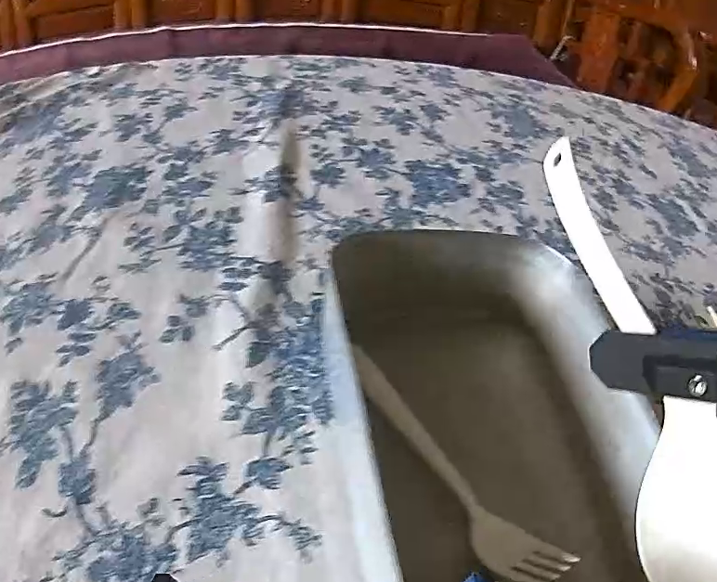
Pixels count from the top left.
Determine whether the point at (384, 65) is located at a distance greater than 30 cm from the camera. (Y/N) Y
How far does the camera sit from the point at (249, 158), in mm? Close to 410 mm.
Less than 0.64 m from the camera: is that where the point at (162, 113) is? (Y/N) Y
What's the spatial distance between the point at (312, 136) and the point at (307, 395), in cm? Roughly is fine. They're about 26 cm apart.
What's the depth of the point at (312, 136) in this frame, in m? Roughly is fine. 0.45 m from the camera.
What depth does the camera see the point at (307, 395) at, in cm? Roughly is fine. It's about 25 cm away.
